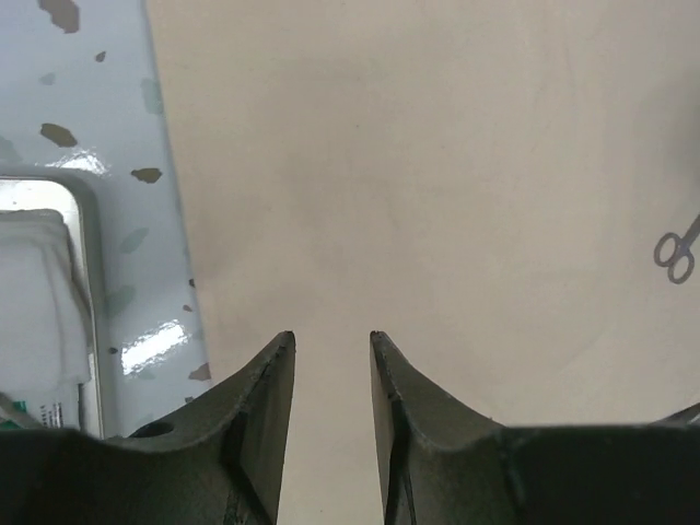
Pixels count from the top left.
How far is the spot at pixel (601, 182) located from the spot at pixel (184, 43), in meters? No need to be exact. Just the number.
0.28
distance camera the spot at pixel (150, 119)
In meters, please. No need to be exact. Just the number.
0.20
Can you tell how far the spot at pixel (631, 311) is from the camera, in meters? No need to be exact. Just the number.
0.35
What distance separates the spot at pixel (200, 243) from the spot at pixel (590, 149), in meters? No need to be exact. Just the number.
0.26
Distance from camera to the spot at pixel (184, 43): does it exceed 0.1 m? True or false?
True
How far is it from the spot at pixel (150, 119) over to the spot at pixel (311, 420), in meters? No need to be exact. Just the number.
0.19
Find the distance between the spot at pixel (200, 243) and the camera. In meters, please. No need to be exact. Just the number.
0.21
